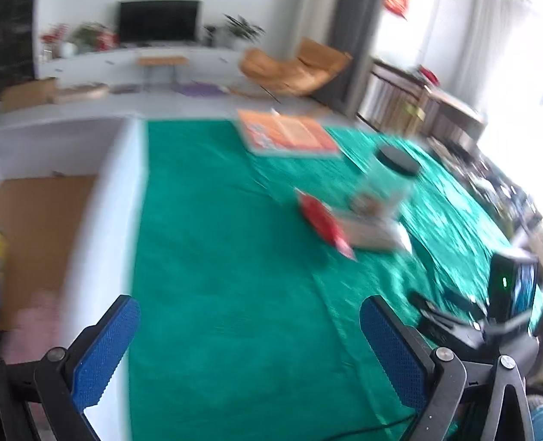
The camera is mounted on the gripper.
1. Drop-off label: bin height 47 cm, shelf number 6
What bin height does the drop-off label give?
47 cm
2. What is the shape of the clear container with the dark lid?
Cylindrical, like a jar
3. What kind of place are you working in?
A bright indoor room
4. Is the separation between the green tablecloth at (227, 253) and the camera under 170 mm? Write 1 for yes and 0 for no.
0
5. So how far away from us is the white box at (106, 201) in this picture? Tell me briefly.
Somewhere near 188 mm.
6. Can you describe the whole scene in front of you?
A green cloth is spread out in front of my two blue-padded gripper fingers, with a clear dark-lidded jar, a red item and a pale item lying on it. A white open-topped box stands on the left, and black mechanical equipment is on the right. In the blurry background there is a tan chair, a white cabinet and a dark screen.
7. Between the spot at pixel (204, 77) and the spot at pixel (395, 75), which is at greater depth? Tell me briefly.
The spot at pixel (204, 77) lies farther out.
